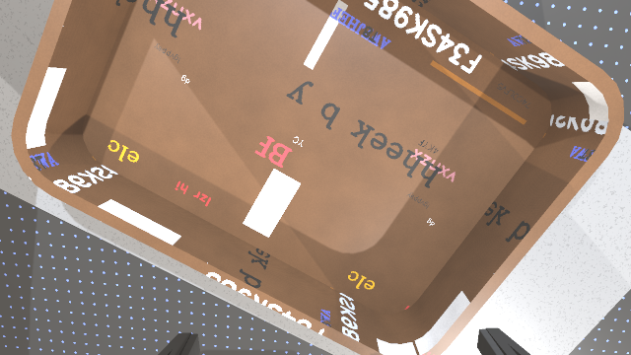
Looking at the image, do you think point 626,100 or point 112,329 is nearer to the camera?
point 626,100

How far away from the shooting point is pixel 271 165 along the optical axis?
0.693 feet

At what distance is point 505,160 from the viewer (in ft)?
0.68

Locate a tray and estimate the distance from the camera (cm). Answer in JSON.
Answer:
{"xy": [320, 148], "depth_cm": 20.8}

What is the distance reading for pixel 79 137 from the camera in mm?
206

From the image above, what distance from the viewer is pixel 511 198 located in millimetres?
201

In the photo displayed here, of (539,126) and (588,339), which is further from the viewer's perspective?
(588,339)

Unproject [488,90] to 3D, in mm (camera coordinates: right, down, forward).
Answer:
(101, -51, 197)

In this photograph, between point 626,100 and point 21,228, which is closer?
point 626,100

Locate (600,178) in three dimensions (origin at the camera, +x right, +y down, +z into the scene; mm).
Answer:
(180, 1, 212)

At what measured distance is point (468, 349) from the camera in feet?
0.81

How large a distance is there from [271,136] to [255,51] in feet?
0.16

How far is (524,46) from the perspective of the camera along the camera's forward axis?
160 mm

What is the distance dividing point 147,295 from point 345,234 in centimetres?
15.1

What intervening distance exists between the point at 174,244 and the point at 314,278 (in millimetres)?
95

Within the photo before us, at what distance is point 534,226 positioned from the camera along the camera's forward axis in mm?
174

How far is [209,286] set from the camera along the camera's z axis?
23.8 centimetres

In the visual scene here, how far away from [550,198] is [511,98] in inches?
2.47
